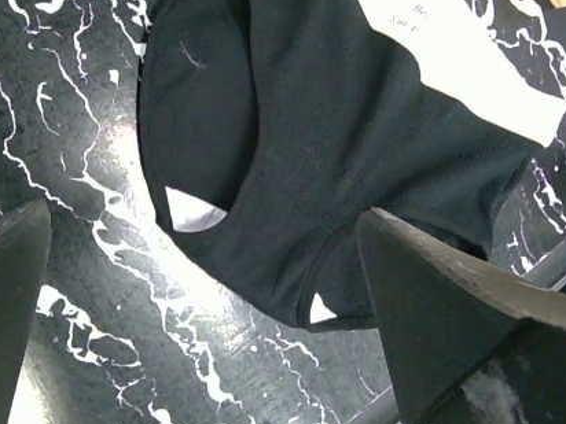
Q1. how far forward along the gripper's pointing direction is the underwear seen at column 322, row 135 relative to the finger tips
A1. About 13.9 centimetres, forward only.

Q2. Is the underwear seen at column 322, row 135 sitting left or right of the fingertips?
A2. Confirmed: right.

